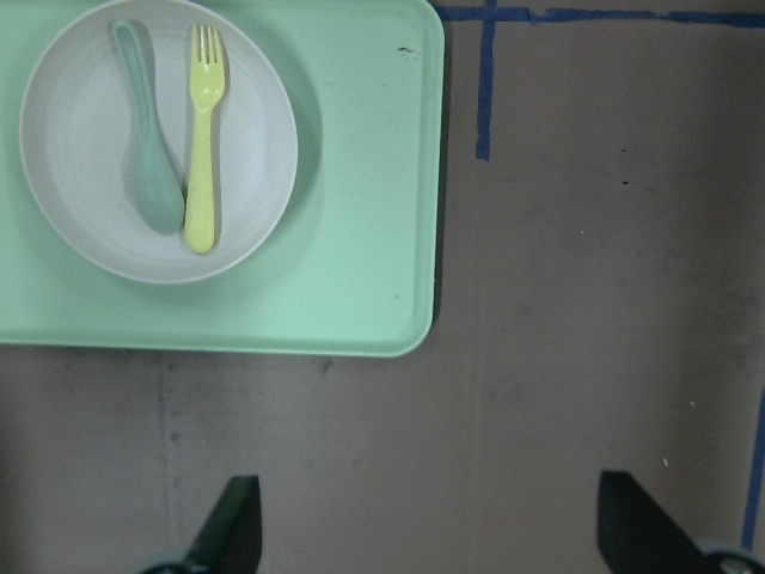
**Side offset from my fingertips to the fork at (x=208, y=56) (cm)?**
13.9 centimetres to the left.

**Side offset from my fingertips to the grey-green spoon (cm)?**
18.1 centimetres to the left.

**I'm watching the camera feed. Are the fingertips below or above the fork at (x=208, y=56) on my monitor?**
The fingertips appear below the fork at (x=208, y=56) in the image.

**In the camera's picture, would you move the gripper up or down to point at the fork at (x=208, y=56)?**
I'd say up.

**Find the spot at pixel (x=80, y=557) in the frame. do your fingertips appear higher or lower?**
The fingertips are higher in the frame.

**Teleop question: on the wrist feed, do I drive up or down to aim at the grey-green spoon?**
It has to go up to point at the grey-green spoon.

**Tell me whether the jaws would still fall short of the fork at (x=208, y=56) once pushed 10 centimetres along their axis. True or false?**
True.

